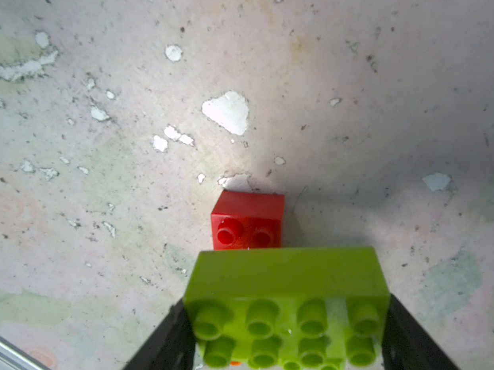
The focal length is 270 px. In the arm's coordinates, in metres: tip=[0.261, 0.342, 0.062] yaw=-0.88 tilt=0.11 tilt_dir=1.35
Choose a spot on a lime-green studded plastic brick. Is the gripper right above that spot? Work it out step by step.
Lime-green studded plastic brick: pixel (290, 309)
Where the gripper would land: (281, 305)
Gap right in the picture: about 0.003 m
Gap up in the picture: about 0.010 m
Picture right, in the arm's axes = (cos(yaw), sin(yaw)) = (cos(-0.88), sin(-0.88)) = (0.637, -0.771)
Picture up, in the arm's axes = (-sin(yaw), cos(yaw)) = (0.771, 0.637)
Move = gap right * picture right + gap up * picture up = 0.003 * (0.637, -0.771) + 0.010 * (0.771, 0.637) = (0.010, 0.004) m
Goal = tip + move = (0.261, 0.342) + (0.010, 0.004) = (0.271, 0.346) m
Distance to move = sqrt(0.010^2 + 0.004^2) = 0.011 m
Lined up (within 0.02 m)? 0.011 < 0.02, so yes
